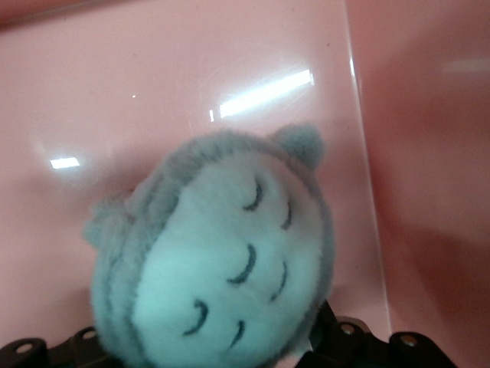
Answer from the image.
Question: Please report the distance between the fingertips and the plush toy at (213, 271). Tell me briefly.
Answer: 0.083m in a straight line.

